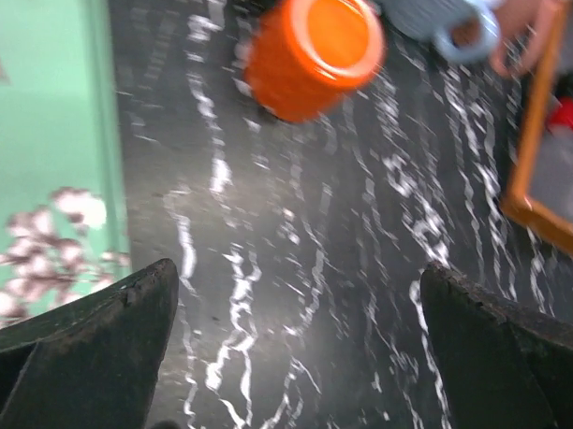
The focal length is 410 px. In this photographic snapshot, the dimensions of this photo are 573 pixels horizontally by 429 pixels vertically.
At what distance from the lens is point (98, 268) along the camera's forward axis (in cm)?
29.1

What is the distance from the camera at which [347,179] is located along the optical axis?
1.270 feet

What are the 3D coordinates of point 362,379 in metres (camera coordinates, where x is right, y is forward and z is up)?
(0.072, 0.376, -0.157)

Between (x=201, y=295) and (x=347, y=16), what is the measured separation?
241 millimetres

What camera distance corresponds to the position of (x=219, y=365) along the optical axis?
32.4cm

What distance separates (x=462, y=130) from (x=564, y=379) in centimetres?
43.8

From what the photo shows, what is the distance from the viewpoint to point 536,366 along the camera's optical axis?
72 millimetres

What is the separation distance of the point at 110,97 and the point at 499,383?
1.012ft

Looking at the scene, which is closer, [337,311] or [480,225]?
[337,311]

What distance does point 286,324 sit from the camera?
0.35 metres

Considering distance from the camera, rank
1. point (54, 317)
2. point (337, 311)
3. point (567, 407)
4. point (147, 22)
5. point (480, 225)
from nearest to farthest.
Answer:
1. point (567, 407)
2. point (54, 317)
3. point (147, 22)
4. point (337, 311)
5. point (480, 225)

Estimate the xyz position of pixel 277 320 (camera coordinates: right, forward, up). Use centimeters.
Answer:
(-0.7, 34.7, -9.1)

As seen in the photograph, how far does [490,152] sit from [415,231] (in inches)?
6.00

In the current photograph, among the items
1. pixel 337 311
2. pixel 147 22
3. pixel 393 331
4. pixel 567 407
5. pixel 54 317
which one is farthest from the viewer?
pixel 393 331

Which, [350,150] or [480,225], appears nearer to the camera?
[350,150]

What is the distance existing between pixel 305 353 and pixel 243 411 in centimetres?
6.9

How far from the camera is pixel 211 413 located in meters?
0.32

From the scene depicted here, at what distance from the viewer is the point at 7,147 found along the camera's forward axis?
0.28m

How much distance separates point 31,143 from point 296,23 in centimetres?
19.9

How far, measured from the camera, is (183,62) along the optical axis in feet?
1.09

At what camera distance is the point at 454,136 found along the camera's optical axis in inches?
17.71

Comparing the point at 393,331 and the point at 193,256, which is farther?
the point at 393,331

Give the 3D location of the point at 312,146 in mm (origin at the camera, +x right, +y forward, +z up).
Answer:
(24, 375, 63)
